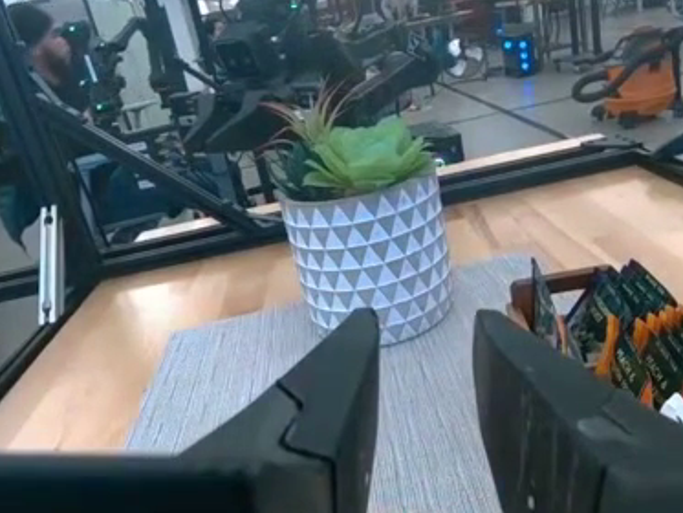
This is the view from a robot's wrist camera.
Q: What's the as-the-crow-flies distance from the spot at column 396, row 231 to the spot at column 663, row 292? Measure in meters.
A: 0.186
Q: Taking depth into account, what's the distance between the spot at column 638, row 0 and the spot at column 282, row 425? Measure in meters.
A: 5.448
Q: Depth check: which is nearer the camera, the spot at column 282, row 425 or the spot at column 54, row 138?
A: spot at column 282, row 425
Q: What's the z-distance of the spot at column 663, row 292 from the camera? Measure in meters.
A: 0.322
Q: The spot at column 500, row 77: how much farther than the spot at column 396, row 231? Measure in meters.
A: 4.359
